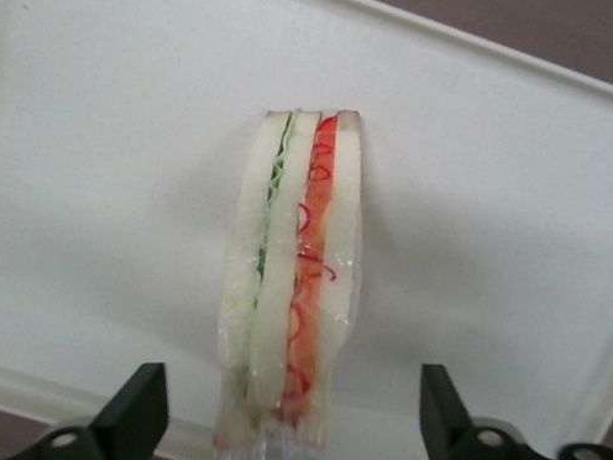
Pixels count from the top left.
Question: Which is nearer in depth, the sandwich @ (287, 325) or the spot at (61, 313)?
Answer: the sandwich @ (287, 325)

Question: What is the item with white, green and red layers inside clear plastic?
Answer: a wrapped sandwich

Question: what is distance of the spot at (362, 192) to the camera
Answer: roughly 24.0 centimeters

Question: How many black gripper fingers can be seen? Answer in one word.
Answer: Two

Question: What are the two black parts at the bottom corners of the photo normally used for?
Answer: gripping objects

